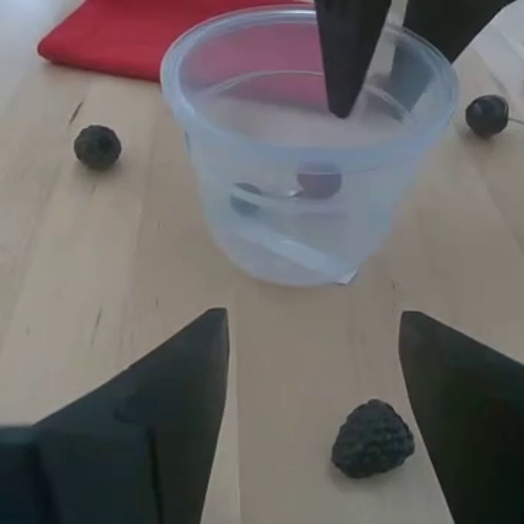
Prompt: If a hand at the photo's centre retreats from the blackberry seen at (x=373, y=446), does it go right or left?
Response: left

Prompt: If I add a logo on one half, which half makes it overlap the blackberry, right or left?
Response: right

